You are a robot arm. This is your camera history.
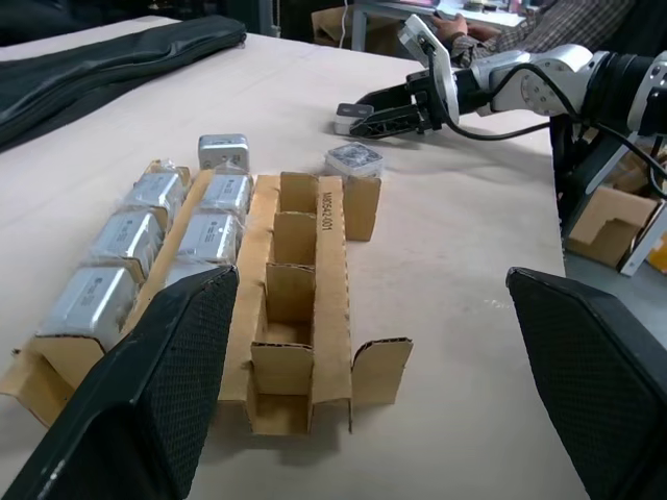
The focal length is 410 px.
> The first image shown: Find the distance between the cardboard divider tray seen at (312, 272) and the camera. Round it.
0.21 m
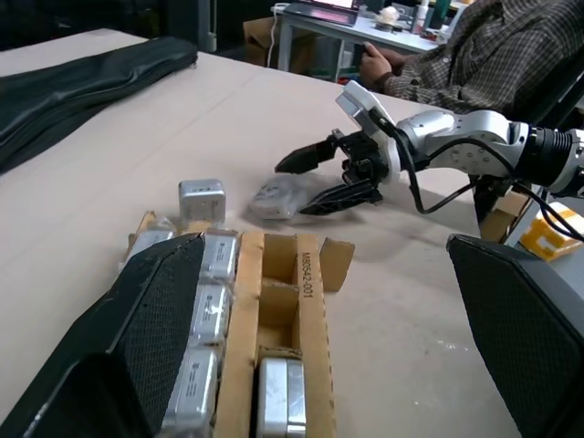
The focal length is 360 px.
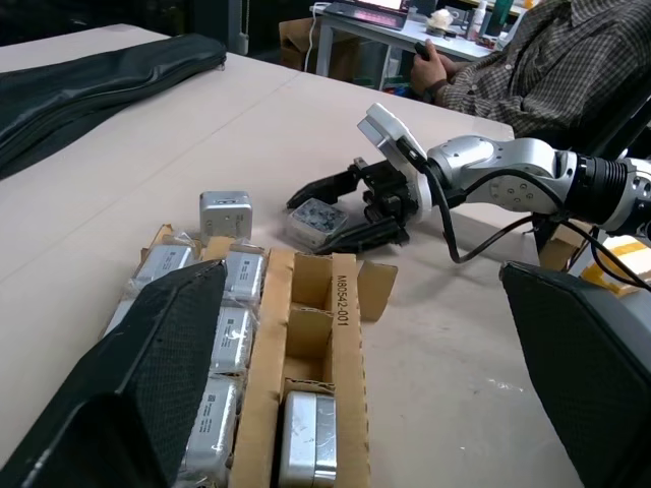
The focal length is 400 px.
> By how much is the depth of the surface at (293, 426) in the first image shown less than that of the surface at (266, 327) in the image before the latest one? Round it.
0.08 m
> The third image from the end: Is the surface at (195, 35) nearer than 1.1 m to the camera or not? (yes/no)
Yes
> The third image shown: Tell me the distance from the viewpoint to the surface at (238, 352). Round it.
0.20 m
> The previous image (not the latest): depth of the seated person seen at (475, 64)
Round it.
0.87 m
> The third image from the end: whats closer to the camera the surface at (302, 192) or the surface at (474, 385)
The surface at (474, 385)
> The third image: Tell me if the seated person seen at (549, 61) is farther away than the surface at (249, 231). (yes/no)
Yes
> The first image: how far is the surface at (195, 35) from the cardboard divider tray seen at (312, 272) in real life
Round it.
0.54 m
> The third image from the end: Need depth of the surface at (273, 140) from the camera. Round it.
0.42 m
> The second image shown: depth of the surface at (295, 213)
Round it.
0.36 m
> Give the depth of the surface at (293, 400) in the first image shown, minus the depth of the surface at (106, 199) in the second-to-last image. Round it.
-0.16 m
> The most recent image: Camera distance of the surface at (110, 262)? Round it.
0.29 m
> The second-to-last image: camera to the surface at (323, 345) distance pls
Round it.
0.21 m
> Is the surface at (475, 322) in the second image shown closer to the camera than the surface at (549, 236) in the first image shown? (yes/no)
Yes
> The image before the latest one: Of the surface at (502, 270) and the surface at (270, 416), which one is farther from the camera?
The surface at (270, 416)
